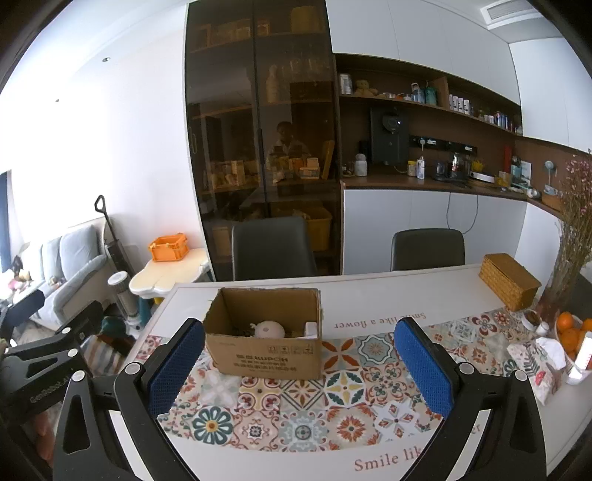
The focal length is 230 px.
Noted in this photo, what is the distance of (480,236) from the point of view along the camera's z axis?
114.9 centimetres

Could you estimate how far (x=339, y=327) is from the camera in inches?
23.31

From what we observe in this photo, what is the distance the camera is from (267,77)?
0.950m

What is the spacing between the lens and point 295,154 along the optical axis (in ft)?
3.923

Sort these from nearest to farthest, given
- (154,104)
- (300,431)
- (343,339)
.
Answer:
(300,431), (343,339), (154,104)

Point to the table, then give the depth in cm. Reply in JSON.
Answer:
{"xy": [370, 292], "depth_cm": 71.5}

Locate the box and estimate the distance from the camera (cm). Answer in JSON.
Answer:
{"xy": [265, 357], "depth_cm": 40.6}

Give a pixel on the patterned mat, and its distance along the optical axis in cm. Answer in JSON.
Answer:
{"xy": [352, 414], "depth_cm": 36.0}

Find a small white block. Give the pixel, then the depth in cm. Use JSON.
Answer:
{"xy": [311, 329], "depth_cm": 51.4}

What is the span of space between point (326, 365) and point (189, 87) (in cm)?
145.8

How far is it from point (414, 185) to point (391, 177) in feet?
0.704

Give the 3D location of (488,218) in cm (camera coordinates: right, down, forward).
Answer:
(122.7, -23.5, 109.4)

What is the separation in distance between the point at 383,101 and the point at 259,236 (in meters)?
1.106

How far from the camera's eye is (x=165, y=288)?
1.242m

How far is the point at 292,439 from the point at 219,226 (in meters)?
1.289

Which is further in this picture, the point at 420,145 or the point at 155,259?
the point at 155,259

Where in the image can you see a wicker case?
(509, 279)

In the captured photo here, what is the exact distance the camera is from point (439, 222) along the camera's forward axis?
1.164m

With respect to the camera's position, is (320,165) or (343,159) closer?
(320,165)

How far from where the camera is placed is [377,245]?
1.243 metres

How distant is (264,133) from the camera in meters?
1.119

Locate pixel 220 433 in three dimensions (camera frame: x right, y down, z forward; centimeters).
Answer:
(-15.5, 35.1, 32.5)
